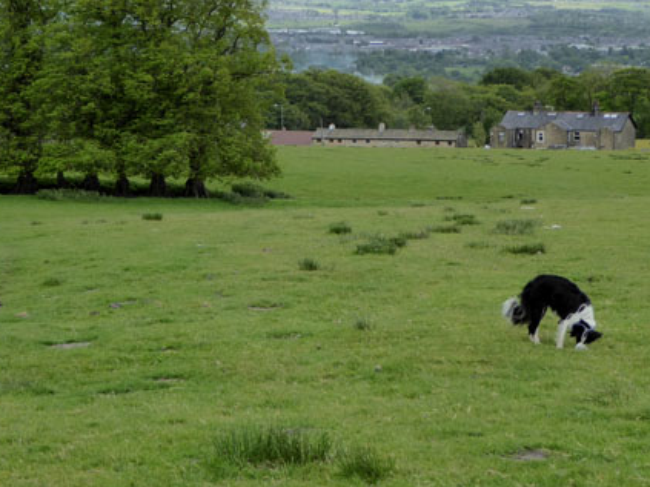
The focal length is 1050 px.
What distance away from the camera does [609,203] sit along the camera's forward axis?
47258 mm

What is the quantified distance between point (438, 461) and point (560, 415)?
228 centimetres

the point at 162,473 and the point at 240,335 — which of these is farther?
the point at 240,335

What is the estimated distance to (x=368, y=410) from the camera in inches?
516

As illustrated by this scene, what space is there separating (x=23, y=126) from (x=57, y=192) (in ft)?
18.0

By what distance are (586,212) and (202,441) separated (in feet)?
103

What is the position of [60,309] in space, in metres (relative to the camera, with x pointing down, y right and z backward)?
(1.44, -5.77, -22.82)

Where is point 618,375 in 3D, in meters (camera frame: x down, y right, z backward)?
(1.75, 3.91, -14.29)

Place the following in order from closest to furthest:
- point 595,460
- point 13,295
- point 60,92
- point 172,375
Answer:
1. point 595,460
2. point 172,375
3. point 13,295
4. point 60,92

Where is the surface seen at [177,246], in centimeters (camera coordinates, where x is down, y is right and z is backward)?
(9, -455, -3223)

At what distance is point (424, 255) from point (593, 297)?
7.24 meters

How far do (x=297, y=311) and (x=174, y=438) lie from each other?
845cm

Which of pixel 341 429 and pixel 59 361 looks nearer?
pixel 341 429

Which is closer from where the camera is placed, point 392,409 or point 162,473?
point 162,473

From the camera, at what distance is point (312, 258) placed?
1040 inches

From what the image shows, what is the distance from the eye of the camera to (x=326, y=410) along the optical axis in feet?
42.9

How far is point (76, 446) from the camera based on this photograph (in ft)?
39.5

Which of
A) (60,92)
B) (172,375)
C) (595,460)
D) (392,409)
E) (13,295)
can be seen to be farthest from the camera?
(60,92)

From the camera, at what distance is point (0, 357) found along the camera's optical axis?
1806 cm

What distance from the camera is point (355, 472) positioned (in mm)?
10437

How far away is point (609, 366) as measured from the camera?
14.9 m

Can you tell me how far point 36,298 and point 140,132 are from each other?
45.1 m

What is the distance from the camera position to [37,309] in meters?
23.1
